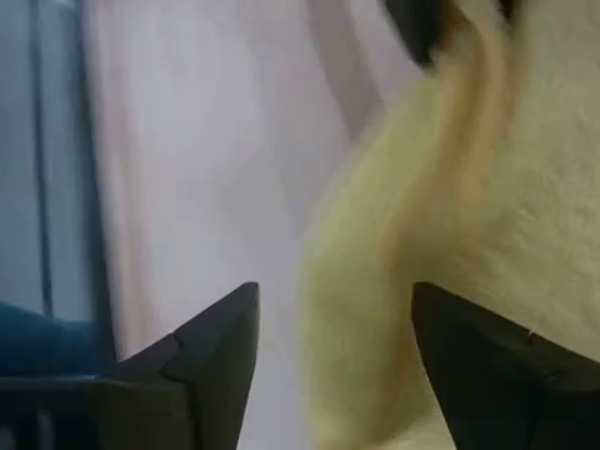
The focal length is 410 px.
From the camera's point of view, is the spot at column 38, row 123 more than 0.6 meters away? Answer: no
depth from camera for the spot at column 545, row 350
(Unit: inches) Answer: The spot at column 545, row 350 sits about 2.6 inches away.
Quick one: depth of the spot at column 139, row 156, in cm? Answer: Around 18.9 centimeters.
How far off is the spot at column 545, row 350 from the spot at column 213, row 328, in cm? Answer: ~5.8 centimeters
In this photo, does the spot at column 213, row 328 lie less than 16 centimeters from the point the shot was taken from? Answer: yes
